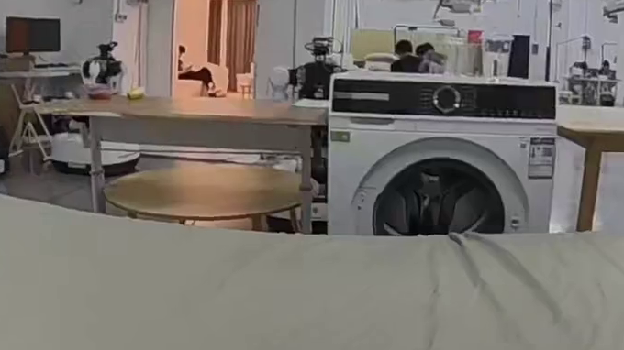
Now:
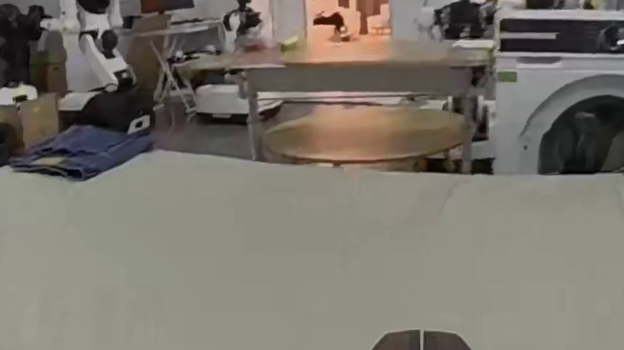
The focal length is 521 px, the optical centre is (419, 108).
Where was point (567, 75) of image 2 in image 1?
[400, 137]
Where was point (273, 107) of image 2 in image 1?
[130, 160]
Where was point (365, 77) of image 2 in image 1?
[210, 132]
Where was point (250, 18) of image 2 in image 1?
[110, 67]
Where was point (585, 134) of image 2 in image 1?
[430, 197]
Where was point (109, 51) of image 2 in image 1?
out of view
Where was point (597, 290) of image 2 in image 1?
out of view
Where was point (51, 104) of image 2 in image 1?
out of view
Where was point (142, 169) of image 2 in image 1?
out of view
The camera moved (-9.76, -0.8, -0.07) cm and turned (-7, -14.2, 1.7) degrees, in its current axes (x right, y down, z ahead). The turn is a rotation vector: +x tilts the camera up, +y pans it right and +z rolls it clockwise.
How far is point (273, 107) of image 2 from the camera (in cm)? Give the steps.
In image 1: (130, 160)
Lens distortion: too large to triangulate
Estimated depth ≈ 404.2 cm
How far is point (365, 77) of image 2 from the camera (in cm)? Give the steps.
In image 1: (210, 132)
Lens distortion: too large to triangulate
Estimated depth ≈ 151.2 cm
